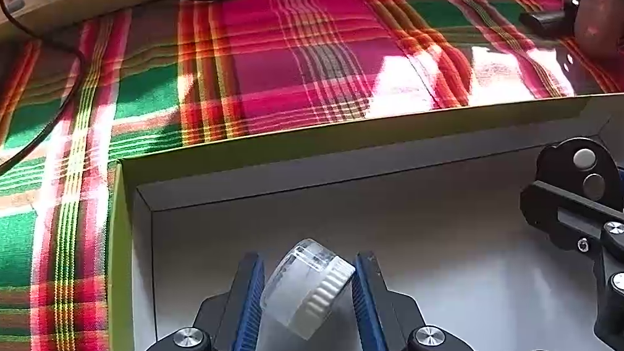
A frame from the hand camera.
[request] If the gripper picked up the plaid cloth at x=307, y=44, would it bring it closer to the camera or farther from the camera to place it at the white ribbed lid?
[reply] Closer
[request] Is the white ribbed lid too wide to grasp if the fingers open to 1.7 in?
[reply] No
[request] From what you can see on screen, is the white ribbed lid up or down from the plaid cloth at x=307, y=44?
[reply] Down
